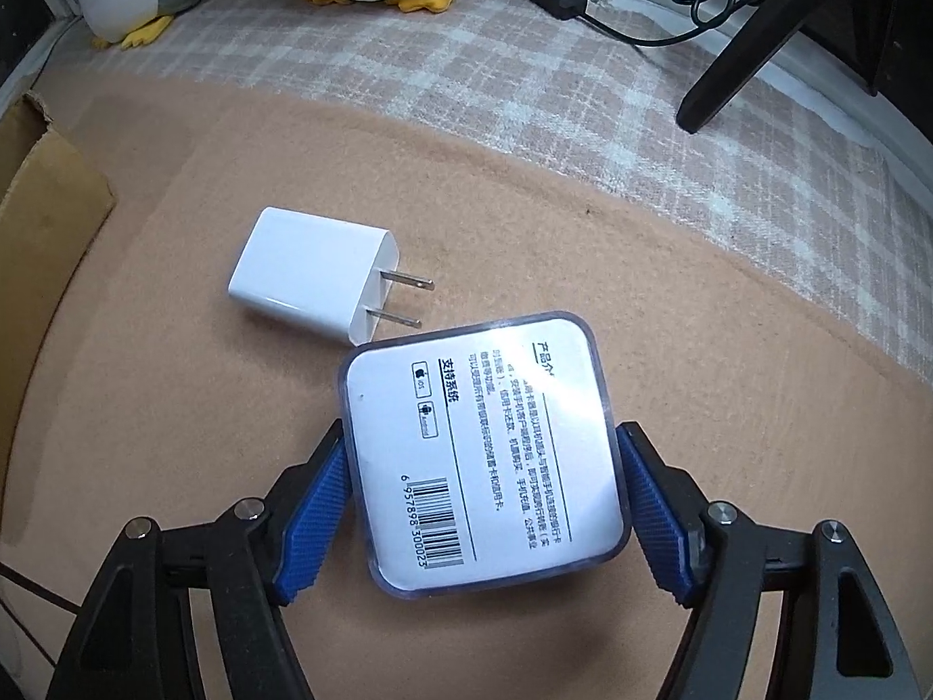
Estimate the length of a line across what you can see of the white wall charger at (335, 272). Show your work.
Actual span: about 3.4 cm
Edges: (314, 332), (353, 222)
Apparent span = sqrt((353 - 314)^2 + (332 - 222)^2) = 117 px
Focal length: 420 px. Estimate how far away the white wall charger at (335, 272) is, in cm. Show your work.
Depth = focal length * actual span / apparent span = 420 * 3.4 / 117 = 12.2 cm
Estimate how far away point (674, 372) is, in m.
0.130
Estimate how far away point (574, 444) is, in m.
0.095
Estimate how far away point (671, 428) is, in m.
0.124
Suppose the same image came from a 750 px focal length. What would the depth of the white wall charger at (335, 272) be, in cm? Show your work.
Depth = focal length * actual span / apparent span = 750 * 3.4 / 117 = 21.8 cm
